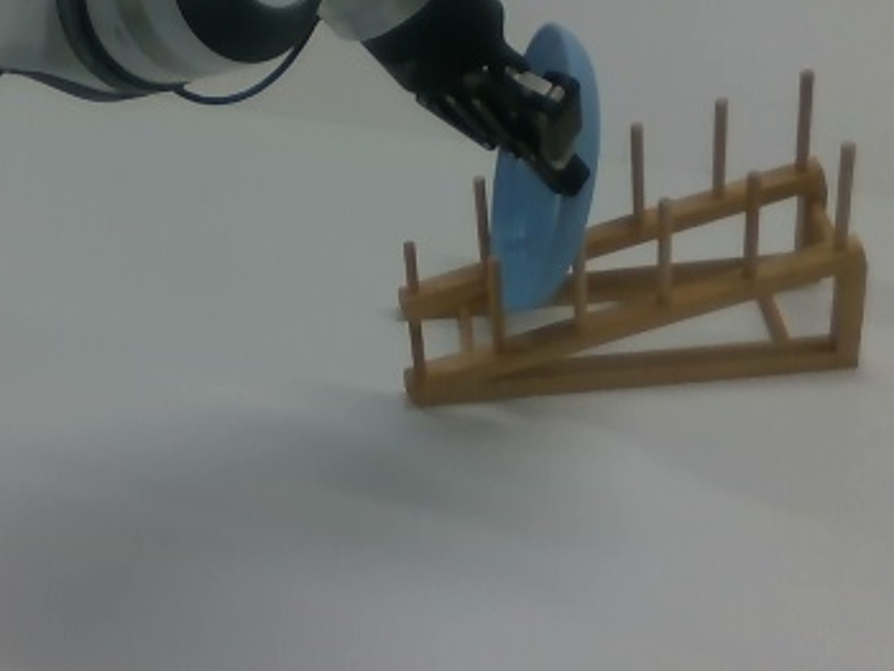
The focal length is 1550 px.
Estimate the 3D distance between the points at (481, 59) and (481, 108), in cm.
4.0
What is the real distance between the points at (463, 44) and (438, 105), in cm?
10.2
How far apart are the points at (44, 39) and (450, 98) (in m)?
0.245
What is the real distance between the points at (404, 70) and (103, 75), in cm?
17.1
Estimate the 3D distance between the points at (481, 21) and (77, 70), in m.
0.222
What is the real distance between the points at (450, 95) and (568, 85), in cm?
7.6
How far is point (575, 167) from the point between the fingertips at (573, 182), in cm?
2.5
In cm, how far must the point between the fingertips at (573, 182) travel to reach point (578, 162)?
2.5
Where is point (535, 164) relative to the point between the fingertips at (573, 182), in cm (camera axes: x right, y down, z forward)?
-2.6, -1.1, -1.3
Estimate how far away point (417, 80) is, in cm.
86.3
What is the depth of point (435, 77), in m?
0.858
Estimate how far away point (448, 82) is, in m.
0.859
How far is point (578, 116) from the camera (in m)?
0.886
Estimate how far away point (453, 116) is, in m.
0.945
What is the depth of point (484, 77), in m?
0.869
